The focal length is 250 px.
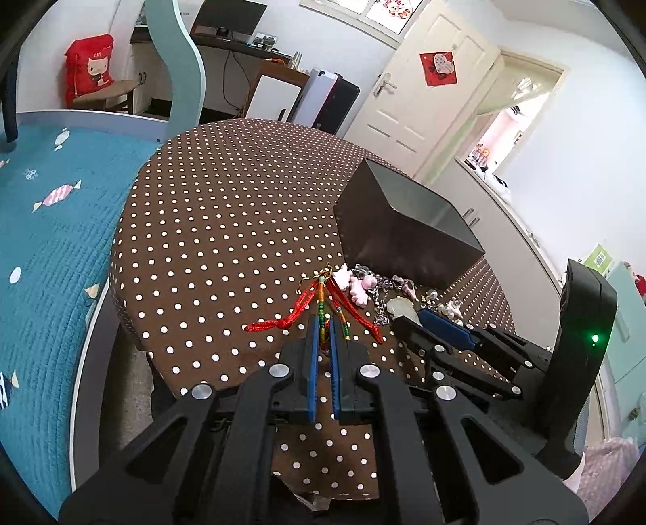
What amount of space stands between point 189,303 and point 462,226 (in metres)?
0.29

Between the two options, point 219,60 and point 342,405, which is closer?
point 342,405

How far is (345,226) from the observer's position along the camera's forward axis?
23.8 cm

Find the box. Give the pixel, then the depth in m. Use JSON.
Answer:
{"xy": [403, 238], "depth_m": 0.202}

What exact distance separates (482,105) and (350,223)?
2.62m

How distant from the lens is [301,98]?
4.711 ft

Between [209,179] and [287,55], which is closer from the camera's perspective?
[209,179]

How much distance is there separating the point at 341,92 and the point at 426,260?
165.1 cm

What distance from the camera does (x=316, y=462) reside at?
100mm

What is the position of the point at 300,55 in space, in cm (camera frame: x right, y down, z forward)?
(-18.2, -166.1, 149.5)

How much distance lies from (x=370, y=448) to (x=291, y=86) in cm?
164.8

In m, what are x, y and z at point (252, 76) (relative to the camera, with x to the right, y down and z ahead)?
(-0.590, -1.544, 1.606)

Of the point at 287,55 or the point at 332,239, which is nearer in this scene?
the point at 332,239

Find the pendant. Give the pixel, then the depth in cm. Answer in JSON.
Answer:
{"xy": [399, 308], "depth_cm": 19.5}

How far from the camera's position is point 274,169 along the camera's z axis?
277 millimetres

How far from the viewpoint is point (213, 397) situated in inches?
2.35

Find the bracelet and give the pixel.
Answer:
[321,307]

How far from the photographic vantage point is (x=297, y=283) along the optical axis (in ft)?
0.59

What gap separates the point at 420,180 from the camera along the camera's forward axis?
2395mm

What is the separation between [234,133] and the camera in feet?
0.99
